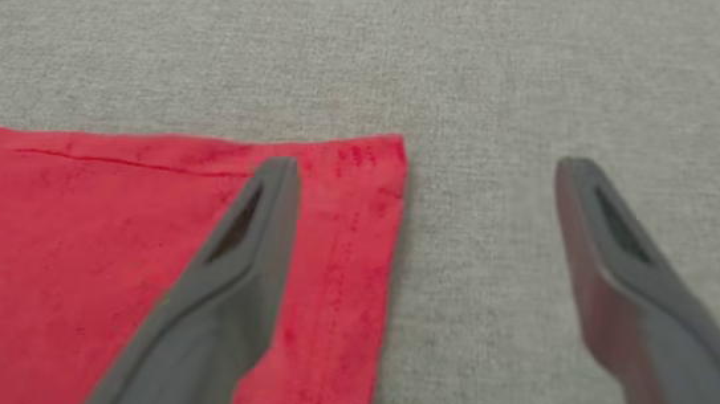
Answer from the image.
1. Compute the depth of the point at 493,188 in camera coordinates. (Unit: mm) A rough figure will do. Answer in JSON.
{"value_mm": 203}
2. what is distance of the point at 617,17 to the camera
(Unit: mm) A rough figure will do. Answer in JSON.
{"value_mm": 254}
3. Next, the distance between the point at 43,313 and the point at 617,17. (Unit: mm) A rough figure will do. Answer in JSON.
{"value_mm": 230}
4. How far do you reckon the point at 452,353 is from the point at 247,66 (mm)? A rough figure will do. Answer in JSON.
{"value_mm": 135}
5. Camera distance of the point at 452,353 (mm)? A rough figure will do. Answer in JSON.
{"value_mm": 173}
